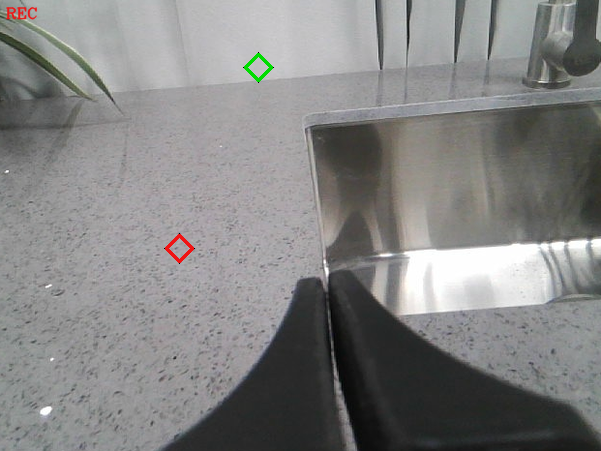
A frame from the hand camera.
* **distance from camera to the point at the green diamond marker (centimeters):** 67
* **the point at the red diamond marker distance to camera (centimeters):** 32
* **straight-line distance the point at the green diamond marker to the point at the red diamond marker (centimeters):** 43
